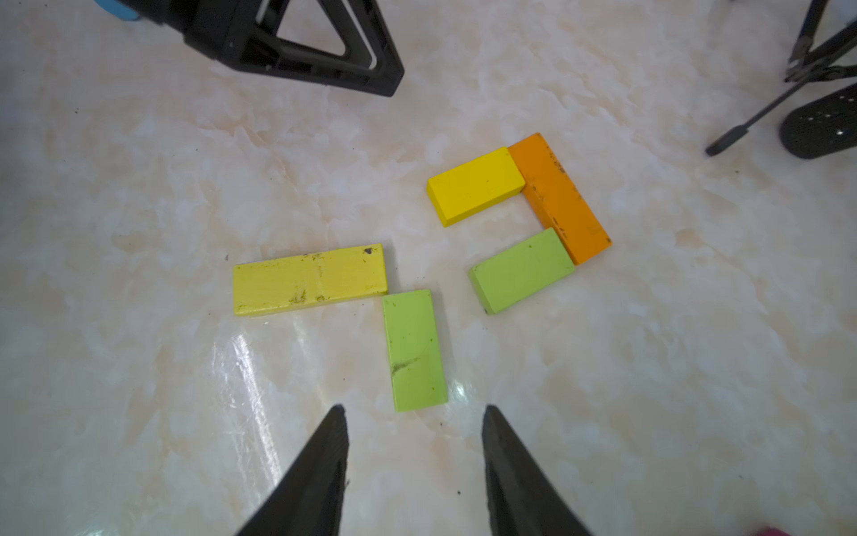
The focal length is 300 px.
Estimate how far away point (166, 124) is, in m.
0.210
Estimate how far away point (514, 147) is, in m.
0.207
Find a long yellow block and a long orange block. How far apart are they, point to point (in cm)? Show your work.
Long yellow block: pixel (334, 276), depth ≈ 17.7 cm
Long orange block: pixel (555, 198), depth ≈ 20.0 cm
Gap across the image ≈ 14.8 cm
Depth gap = 20.0 - 17.7 = 2.3 cm
Total distance = √(gap across the image² + depth gap²) = √(14.8² + 2.3²) = 15.0 cm
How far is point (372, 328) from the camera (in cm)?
18.5
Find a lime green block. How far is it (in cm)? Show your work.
Location: (409, 309)
Edge pixels: (389, 354), (438, 346)
Apparent span = √((438 - 389)² + (354 - 346)²) = 50 px
Actual span ≈ 2.8 cm
Distance from the camera = focal length × actual span / apparent span = 300 × 2.8 / 50 = 16.8 cm
